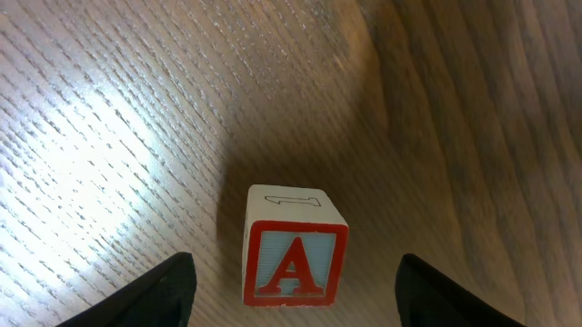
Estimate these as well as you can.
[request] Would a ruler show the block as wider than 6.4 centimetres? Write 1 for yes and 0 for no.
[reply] 0
